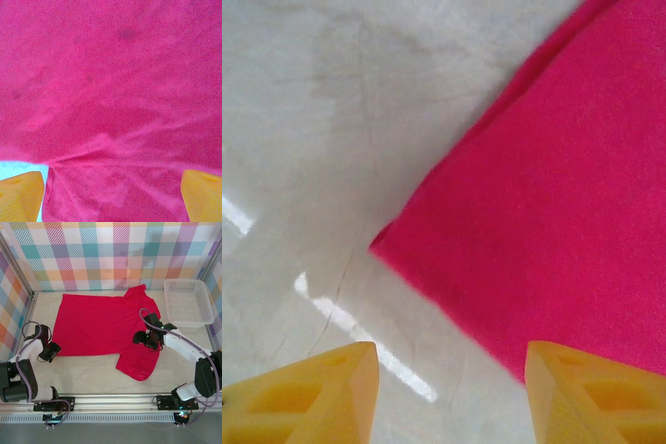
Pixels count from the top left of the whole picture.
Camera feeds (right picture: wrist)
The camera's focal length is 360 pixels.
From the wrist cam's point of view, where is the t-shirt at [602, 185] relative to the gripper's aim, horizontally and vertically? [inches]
Right: 1.8 in, up: 1.4 in.
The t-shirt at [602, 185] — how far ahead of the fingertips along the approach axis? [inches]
Approximately 1.4 in.
